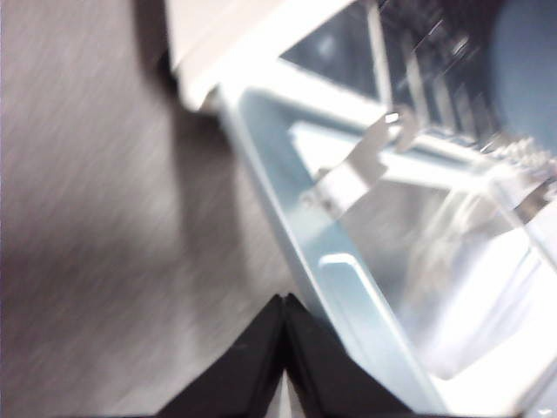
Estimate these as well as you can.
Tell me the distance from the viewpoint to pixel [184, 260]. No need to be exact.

~18 cm.

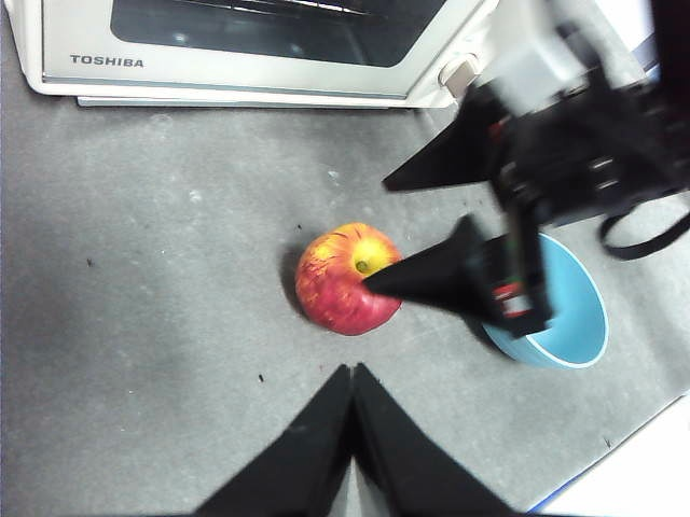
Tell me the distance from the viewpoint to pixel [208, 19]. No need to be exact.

~31 cm.

